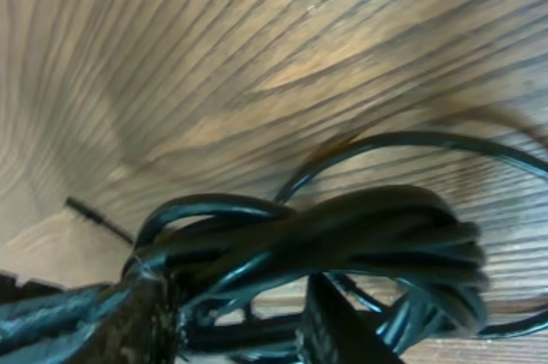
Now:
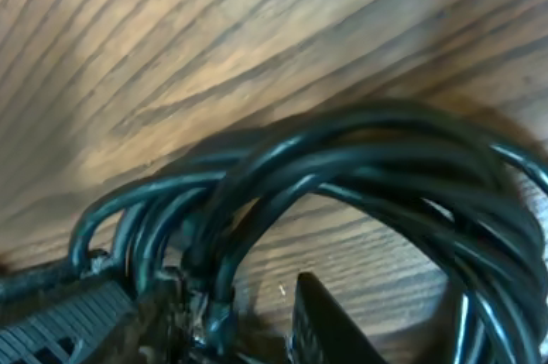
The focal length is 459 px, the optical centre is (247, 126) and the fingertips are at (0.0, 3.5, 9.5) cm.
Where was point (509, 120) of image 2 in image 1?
[515, 110]
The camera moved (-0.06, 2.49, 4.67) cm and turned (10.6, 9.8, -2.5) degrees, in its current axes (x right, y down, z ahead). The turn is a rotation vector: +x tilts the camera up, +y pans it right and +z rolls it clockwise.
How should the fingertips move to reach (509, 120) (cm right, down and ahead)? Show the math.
Match in image 1: (515, 110)
Lens distortion: small
With the camera's turn undone = (515, 110) rotated by (-10.6, -9.8, 2.5) degrees = (419, 203)
Shift in x = 419 − 509 = -90 px
Pixels from centre = 419 − 247 = 172 px
Depth = (focal length × move right − pixels from centre × move ahead) ÷ shift = (459 × (-0.06) − 172 × 4.67) ÷ (-90) = (-27.54 − 803.24) ÷ (-90) = -830.78 ÷ (-90) = 9.2 cm
Right of the camera = (x − centre x) × depth ÷ focal length = (509 − 247) × 9.2 ÷ 459 = 5.3 cm
Down from the camera = (y − centre y) × depth ÷ focal length = (120 − 126) × 9.2 ÷ 459 = -0.1 cm
Offset = (right, down, depth) − fingertips = (5.3, -0.1, 9.2) − (0.0, 3.5, 9.5) = (5.3, -3.6, -0.3) cm
Would closing now pinch that exact spot? no
